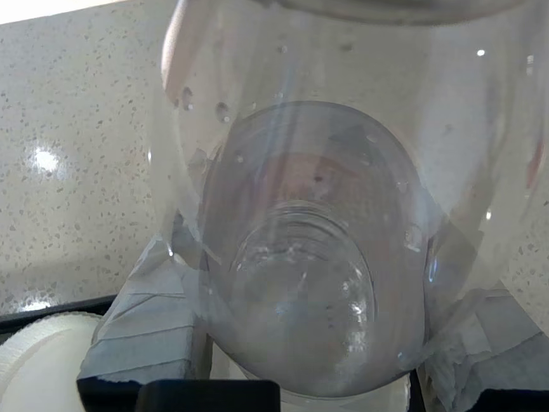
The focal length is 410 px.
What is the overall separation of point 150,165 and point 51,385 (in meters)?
0.144

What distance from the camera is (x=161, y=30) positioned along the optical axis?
31.7 centimetres

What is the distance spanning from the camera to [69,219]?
26.9 cm

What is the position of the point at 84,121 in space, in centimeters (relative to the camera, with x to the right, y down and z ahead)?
(-13.9, -6.2, 29.5)

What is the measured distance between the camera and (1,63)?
0.316 meters

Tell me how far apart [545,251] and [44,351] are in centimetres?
28.0

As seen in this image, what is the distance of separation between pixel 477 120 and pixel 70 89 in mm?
294

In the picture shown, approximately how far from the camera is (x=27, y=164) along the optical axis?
0.934 ft

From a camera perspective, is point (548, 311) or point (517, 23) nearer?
point (548, 311)

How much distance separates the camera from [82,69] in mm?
310

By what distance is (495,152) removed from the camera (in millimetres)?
265

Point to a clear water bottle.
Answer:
(330,230)

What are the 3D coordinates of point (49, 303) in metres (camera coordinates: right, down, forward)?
(-0.139, 0.060, 0.248)

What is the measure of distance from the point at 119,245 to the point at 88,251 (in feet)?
0.065

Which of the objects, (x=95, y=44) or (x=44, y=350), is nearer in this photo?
(x=44, y=350)

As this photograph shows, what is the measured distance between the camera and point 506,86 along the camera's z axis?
0.284 metres

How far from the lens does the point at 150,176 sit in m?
0.277
